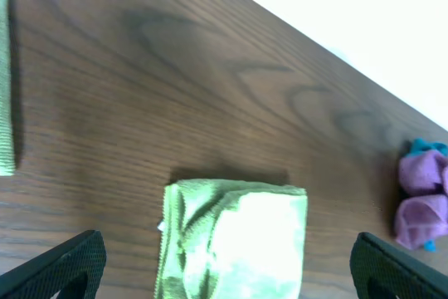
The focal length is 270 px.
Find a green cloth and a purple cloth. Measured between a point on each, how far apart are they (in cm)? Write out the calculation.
Green cloth: pixel (233, 244), depth ≈ 23.4 cm
Purple cloth: pixel (445, 182), depth ≈ 45.5 cm
Difference in the image plane ≈ 36.9 cm
Depth difference = 45.5 − 23.4 = 22.1 cm
Distance = √(difference in the image plane² + depth difference²) = √(36.9² + 22.1²) = 43.0 cm
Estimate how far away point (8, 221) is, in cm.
17.6
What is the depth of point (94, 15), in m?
0.22
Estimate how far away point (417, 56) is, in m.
0.45
